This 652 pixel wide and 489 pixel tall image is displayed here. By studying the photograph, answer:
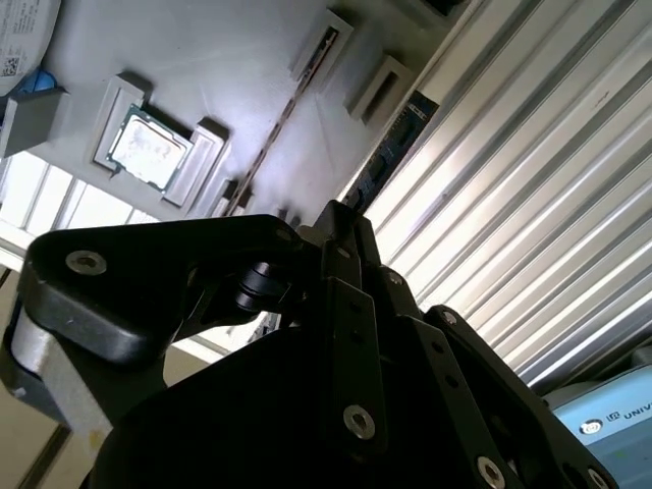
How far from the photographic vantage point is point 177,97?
0.22 meters

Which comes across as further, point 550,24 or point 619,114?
point 619,114

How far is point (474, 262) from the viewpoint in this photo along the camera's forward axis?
0.28 metres

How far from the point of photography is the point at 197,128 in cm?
22.1

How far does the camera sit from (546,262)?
0.932 ft

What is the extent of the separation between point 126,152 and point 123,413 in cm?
19.6

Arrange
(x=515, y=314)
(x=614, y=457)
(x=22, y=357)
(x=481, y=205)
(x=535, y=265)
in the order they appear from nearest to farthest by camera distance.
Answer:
(x=22, y=357)
(x=481, y=205)
(x=535, y=265)
(x=515, y=314)
(x=614, y=457)

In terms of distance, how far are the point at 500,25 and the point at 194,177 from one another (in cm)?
18.8

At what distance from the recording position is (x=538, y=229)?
0.27m

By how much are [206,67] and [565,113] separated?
0.679 ft

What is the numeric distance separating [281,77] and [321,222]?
0.11 m

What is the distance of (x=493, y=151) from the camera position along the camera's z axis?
0.804 ft

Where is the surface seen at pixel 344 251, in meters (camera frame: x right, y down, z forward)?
(0.006, 0.002, 0.120)

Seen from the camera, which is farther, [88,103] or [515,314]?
[515,314]

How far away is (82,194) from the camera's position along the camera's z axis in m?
0.26

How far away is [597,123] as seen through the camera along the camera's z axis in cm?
23.8

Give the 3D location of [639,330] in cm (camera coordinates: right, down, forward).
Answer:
(24.9, 6.9, 31.6)

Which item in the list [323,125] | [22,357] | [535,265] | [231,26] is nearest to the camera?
[22,357]

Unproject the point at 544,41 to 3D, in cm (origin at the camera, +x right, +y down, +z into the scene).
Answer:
(11.9, -11.0, 21.6)

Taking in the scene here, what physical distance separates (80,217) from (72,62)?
0.10 meters

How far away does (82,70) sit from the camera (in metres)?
0.21

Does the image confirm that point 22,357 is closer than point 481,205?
Yes

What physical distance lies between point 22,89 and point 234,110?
10.5 cm
